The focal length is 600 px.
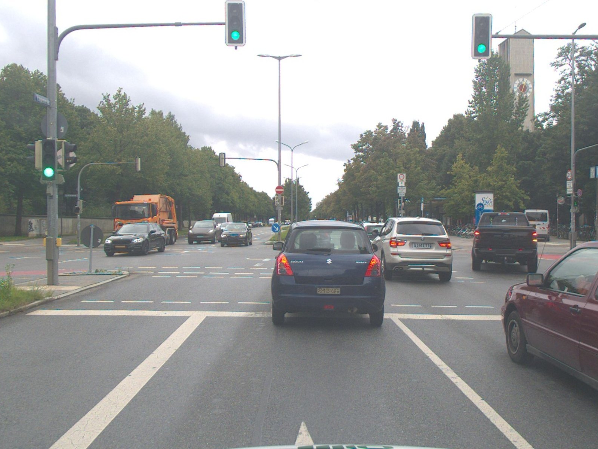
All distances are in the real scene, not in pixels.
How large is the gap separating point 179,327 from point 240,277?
7.52 meters

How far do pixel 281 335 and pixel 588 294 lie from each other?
3.99 metres

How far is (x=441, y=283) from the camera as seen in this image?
15.6 m

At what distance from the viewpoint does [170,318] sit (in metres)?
9.35

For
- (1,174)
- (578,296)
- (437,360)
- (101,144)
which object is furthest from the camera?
(101,144)

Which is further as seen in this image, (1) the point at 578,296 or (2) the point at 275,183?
(2) the point at 275,183

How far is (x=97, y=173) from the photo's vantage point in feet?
173

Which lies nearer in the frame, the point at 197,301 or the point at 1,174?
the point at 197,301

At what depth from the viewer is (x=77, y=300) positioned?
37.5 ft

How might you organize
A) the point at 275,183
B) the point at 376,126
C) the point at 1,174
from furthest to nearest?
the point at 376,126 → the point at 1,174 → the point at 275,183

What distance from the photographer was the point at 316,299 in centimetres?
827

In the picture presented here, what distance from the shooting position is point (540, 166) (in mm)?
63829

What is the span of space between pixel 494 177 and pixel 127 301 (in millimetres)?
42017

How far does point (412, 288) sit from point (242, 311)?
17.8 ft

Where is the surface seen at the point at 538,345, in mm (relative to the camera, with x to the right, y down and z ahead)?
(2463, 1187, 6148)

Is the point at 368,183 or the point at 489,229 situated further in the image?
the point at 368,183

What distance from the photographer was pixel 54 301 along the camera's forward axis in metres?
11.1

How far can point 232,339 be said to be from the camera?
7.91 meters

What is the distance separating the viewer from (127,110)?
179 feet

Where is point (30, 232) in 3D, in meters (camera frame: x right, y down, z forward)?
(-22.94, 0.66, 52.14)

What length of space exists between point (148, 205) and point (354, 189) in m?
41.1

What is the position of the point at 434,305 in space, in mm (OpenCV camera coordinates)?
(2518, 1434, 11199)

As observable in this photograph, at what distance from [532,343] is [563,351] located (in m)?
0.77
